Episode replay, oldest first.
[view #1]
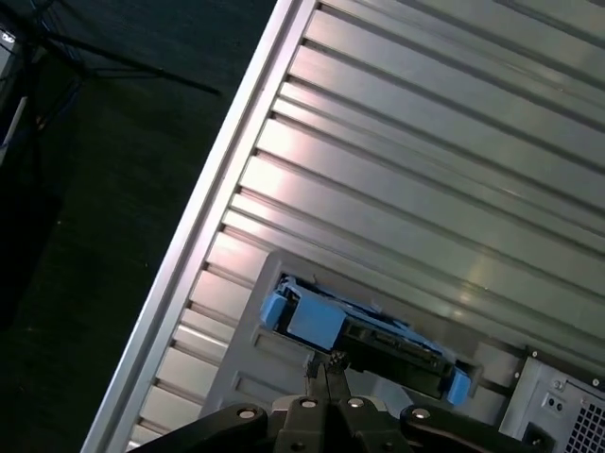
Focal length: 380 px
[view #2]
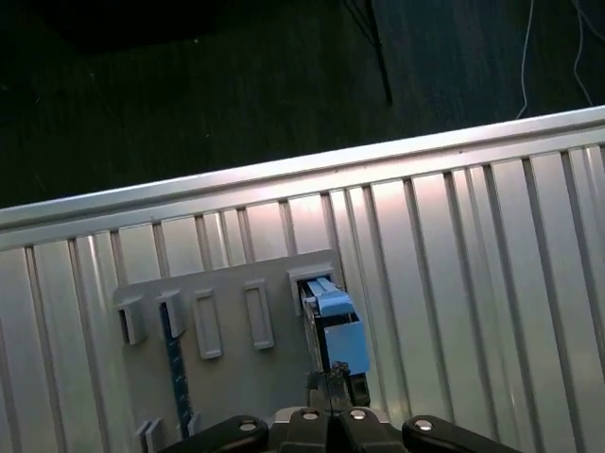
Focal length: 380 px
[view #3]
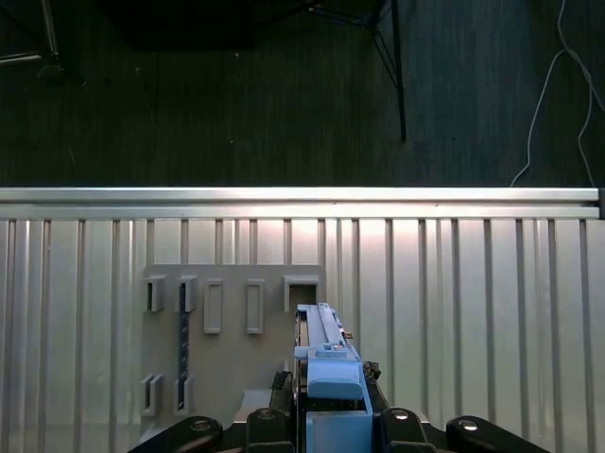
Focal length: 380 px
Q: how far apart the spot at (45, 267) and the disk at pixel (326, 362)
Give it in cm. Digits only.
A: 42.5
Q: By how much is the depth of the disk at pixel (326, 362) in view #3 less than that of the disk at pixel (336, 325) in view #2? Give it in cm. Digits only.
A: 6.4
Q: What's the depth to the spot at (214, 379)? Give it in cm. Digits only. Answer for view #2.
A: 33.2
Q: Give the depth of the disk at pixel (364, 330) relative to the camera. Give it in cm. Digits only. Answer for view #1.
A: 20.5
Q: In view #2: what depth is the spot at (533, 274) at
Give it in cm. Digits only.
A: 35.4
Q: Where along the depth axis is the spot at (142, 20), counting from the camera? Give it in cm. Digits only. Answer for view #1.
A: 120.8
